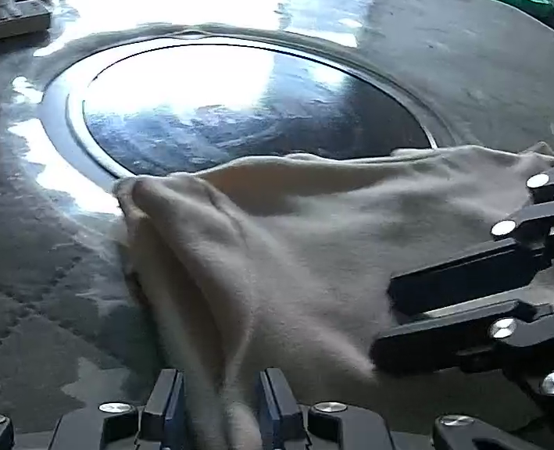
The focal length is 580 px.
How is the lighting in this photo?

Bright light reflects off the shiny surfaces, leaving some areas washed out.

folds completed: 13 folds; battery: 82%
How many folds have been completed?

13 folds

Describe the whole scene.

A beige cloth lies bunched up on a grey, patterned surface, with black gripper fingers close to it. Behind the cloth is a round, dark, glossy disc with a lighter rim. Bright reflections show on the disc and the surface around it.

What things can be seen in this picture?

A beige cloth, a round dark glossy disc, a grey patterned surface, black gripper fingers with metal screws, and partly visible objects in the top corners.

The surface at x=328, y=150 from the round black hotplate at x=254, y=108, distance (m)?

About 0.060m.

